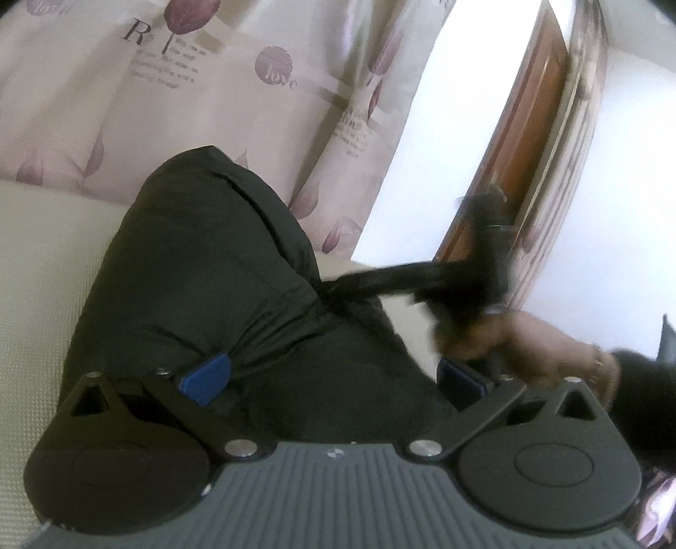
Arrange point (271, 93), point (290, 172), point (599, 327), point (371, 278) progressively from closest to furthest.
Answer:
point (371, 278)
point (271, 93)
point (290, 172)
point (599, 327)

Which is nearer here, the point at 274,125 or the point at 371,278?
the point at 371,278

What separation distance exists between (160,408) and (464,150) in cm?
110.0

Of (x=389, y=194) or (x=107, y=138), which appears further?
(x=389, y=194)

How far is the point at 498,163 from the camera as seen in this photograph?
3.467 ft

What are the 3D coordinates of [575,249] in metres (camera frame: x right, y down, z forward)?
(1.325, -0.191, 1.348)

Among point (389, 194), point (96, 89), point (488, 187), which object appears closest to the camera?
point (96, 89)

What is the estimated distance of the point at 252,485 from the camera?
0.048 m

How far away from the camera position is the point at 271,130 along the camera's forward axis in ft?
1.800

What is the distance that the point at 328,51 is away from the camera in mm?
505

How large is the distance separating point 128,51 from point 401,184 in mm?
746

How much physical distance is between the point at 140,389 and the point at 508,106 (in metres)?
1.354

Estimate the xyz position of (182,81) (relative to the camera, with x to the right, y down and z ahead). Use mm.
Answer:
(-234, -315, 372)

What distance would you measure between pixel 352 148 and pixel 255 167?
0.201 metres

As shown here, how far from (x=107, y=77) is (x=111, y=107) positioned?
0.189 ft

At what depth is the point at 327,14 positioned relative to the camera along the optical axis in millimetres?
447

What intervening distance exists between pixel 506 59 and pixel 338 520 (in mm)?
1331

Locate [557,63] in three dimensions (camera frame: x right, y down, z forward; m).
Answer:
(1.124, -1.112, 0.975)

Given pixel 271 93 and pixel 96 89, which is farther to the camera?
pixel 271 93

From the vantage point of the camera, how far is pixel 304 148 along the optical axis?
2.002 feet

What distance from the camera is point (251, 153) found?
1.816 feet

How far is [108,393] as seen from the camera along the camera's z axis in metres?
0.069

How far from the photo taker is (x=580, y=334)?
131.8cm
